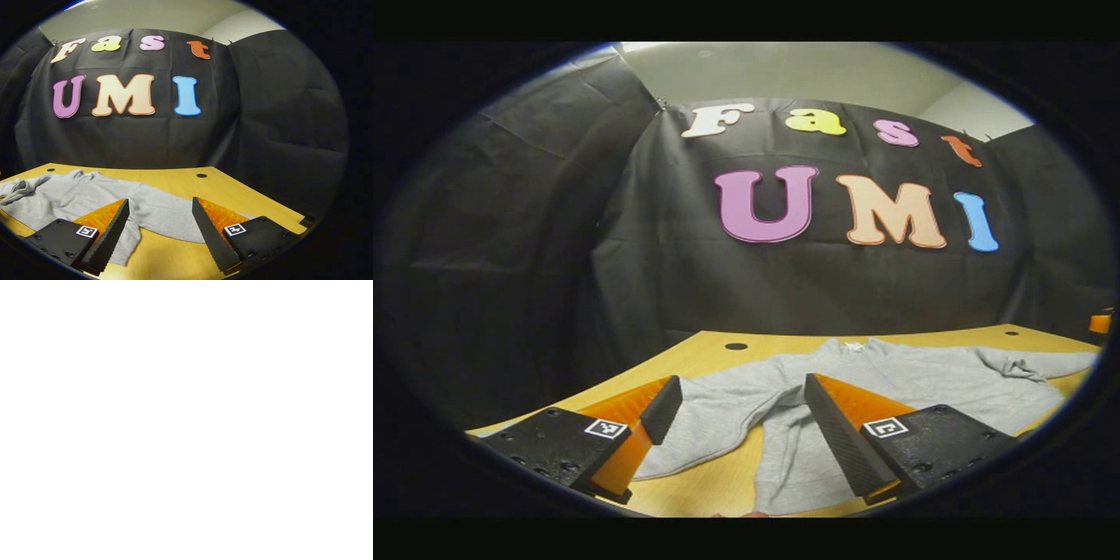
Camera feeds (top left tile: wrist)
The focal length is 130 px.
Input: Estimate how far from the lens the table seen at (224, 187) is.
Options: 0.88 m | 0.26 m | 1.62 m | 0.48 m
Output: 0.48 m
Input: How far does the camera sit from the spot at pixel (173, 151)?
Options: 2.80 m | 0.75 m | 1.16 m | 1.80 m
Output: 0.75 m
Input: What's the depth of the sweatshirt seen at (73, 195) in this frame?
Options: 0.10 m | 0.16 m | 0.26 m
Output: 0.26 m
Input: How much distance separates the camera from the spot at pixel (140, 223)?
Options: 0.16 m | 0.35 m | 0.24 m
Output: 0.24 m
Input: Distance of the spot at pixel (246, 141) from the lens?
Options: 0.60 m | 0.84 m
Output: 0.84 m
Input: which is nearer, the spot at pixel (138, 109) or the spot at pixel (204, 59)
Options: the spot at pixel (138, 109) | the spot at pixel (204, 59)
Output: the spot at pixel (138, 109)
